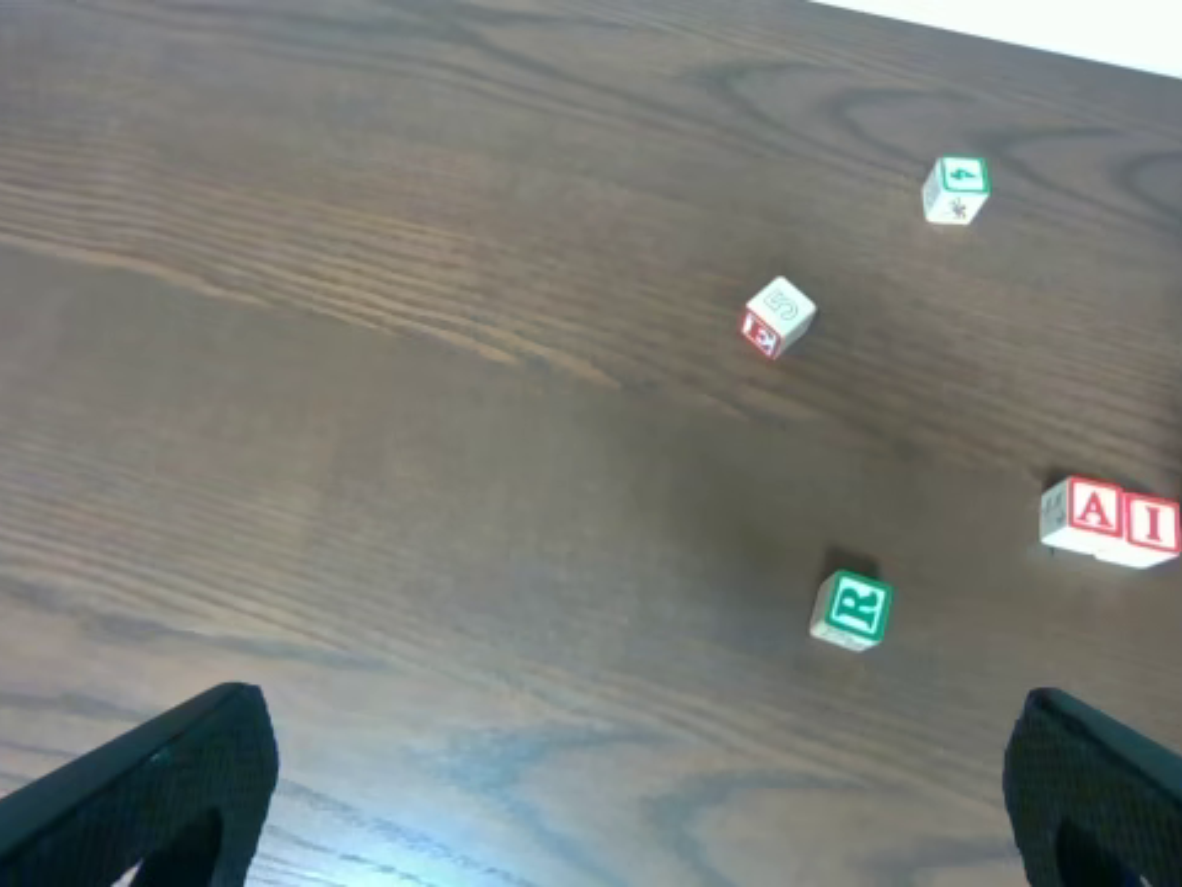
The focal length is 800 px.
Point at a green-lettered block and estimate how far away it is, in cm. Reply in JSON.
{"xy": [855, 599], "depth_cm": 39.6}
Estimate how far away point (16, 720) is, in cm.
39.0
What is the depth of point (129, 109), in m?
0.53
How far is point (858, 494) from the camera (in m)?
0.45
